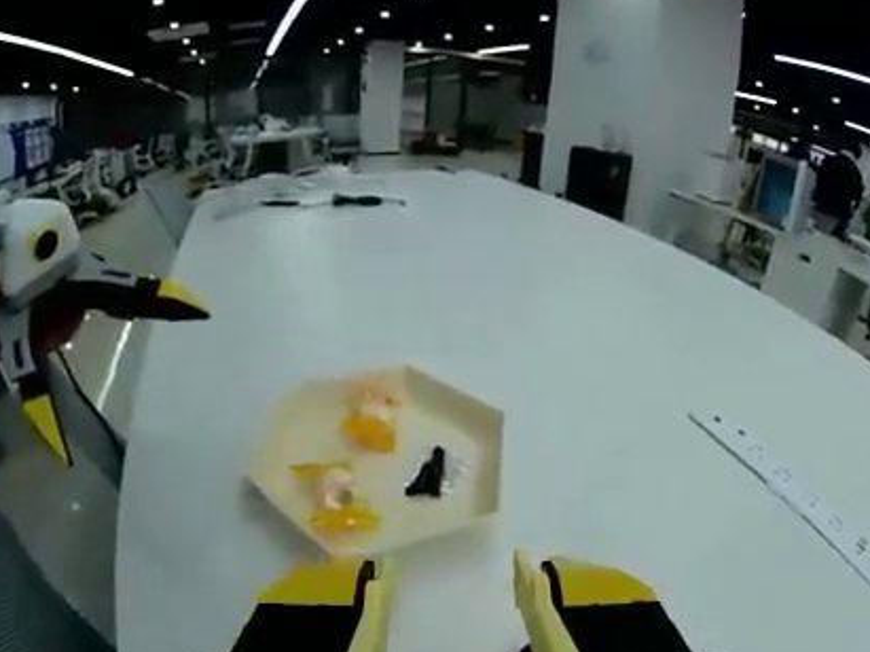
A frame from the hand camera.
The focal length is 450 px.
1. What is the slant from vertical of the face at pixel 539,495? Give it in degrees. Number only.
90
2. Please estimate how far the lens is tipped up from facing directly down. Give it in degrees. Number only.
62
